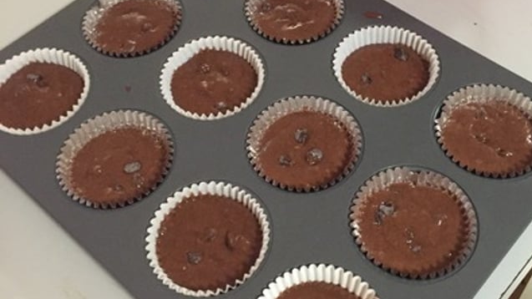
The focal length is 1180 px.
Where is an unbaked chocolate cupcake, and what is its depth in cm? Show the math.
Pixel: (413, 222)
Endpoints: (353, 202), (473, 244)
Apparent size = √((473 - 353)² + (244 - 202)²) = 127 px
True size ≈ 6.8 cm
Distance from the camera = focal length · true size / apparent size = 1180 · 6.8 / 127 = 63.2 cm
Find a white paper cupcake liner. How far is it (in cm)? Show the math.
Pixel: (418, 181)
Endpoints: (361, 188), (476, 241)
Apparent size = √((476 - 361)² + (241 - 188)²) = 127 px
True size ≈ 6.8 cm
Distance from the camera = focal length · true size / apparent size = 1180 · 6.8 / 127 = 63.2 cm
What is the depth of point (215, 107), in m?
0.677
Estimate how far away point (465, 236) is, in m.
0.621
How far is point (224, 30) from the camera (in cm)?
70.7
